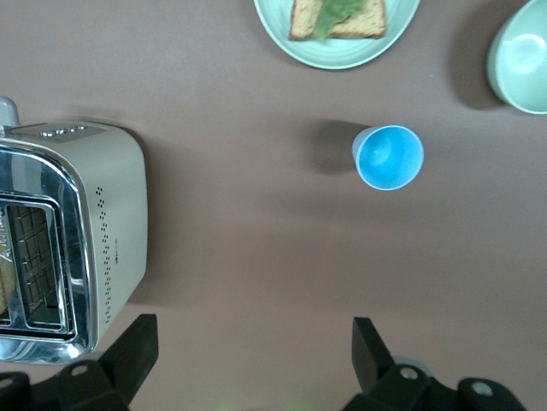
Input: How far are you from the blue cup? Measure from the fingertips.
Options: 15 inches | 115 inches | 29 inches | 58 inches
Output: 15 inches
